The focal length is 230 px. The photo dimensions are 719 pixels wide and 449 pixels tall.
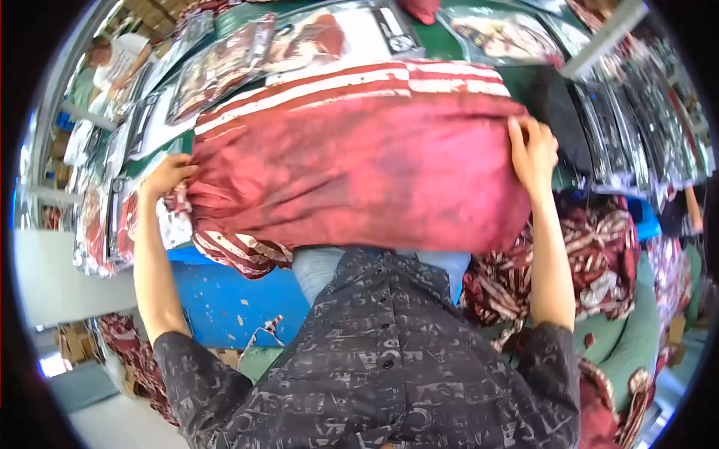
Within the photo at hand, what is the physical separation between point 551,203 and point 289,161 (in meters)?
0.419

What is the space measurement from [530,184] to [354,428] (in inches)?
15.09

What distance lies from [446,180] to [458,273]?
1.028 ft

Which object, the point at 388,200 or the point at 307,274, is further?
the point at 307,274

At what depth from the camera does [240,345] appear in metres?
1.217

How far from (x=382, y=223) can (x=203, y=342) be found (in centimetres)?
179.5

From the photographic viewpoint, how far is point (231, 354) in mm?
1067

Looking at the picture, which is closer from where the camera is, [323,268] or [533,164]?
[533,164]

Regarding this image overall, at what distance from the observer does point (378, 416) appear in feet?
0.500

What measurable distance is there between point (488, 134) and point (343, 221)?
28.2 centimetres

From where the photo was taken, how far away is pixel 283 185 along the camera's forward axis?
1.079ft

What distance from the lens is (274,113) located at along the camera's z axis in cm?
37.5

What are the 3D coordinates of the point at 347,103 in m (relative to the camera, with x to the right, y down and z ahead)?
(-0.034, -0.200, 0.330)

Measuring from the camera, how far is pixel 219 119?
16.82 inches

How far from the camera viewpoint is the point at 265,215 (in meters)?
0.353

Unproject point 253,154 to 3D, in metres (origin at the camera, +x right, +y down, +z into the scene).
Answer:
(-0.200, -0.129, 0.349)

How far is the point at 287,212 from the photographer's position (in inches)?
13.91

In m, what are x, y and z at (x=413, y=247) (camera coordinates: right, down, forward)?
(0.077, 0.032, 0.397)

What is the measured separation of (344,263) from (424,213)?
291 millimetres

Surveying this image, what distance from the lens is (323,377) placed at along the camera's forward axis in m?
0.210

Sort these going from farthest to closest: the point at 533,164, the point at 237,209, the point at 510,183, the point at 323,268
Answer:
1. the point at 323,268
2. the point at 237,209
3. the point at 510,183
4. the point at 533,164

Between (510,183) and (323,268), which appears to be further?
(323,268)

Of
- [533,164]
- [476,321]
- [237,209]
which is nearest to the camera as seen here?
[533,164]
